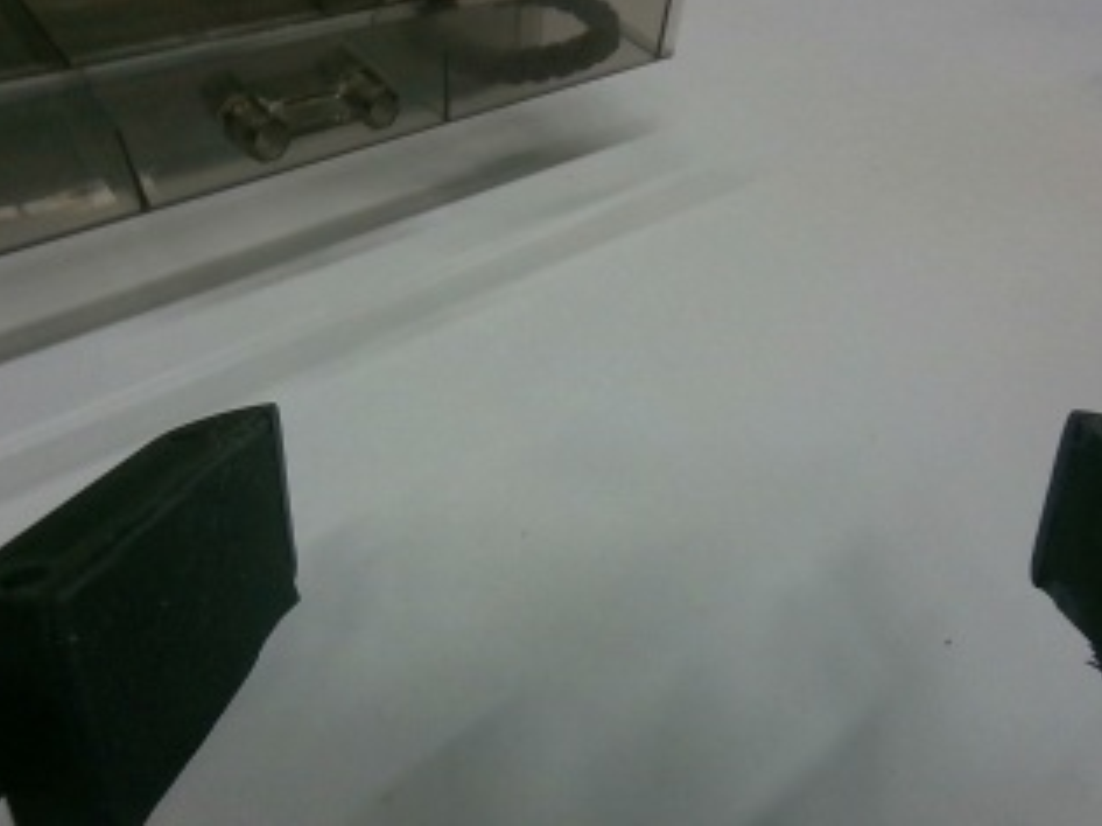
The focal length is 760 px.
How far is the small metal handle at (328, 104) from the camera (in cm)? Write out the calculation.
Actual size ≈ 3.5 cm
Edge pixels: (229, 134), (387, 87)
Apparent size = sqrt((387 - 229)^2 + (134 - 87)^2) = 165 px
Depth = focal length * actual size / apparent size = 760 * 3.5 / 165 = 16.1 cm
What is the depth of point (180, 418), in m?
0.160
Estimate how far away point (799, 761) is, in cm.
12.5
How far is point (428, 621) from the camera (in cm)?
13.6
